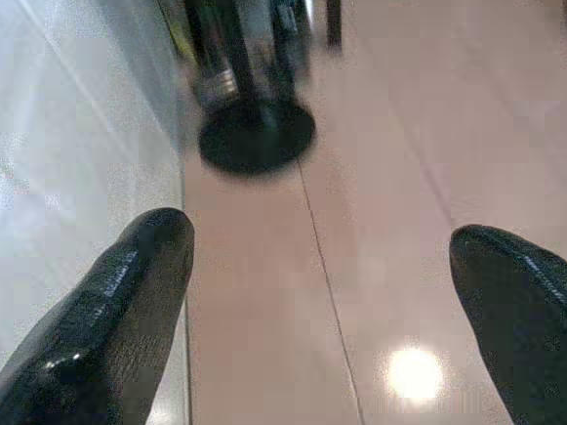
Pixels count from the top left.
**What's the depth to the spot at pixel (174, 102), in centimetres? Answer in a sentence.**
Relative to the camera, the spot at pixel (174, 102) sits at a depth of 89.3 cm.

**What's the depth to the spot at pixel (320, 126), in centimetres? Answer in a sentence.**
Judging by eye, the spot at pixel (320, 126) is 103.2 cm from the camera.

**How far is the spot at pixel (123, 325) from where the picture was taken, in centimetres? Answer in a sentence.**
The spot at pixel (123, 325) sits 6.3 cm from the camera.

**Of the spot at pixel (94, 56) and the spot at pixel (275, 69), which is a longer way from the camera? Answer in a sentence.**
Of the spot at pixel (94, 56) and the spot at pixel (275, 69), the one with the larger depth is the spot at pixel (275, 69).

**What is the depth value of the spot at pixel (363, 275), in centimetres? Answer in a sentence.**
The spot at pixel (363, 275) has a depth from the camera of 81.0 cm.

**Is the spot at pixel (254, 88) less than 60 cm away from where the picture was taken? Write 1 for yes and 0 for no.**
0

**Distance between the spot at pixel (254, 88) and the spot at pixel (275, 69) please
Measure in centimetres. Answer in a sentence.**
The distance from the spot at pixel (254, 88) to the spot at pixel (275, 69) is 21.0 cm.

